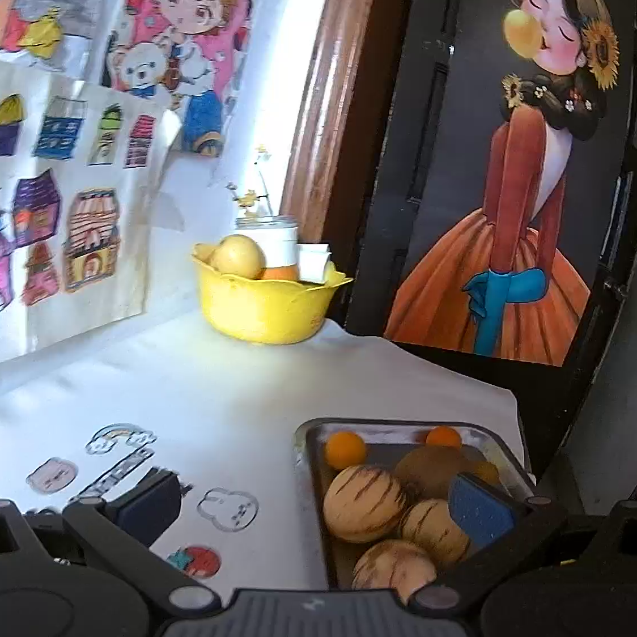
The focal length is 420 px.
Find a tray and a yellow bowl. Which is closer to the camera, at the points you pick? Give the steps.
Tray: at (390, 440), depth ~ 38.6 cm
Yellow bowl: at (268, 311), depth ~ 49.4 cm
Comparison: 38.6 < 49.4
Closer: tray
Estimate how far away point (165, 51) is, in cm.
34.9
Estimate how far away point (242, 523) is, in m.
0.27
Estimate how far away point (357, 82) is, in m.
0.54
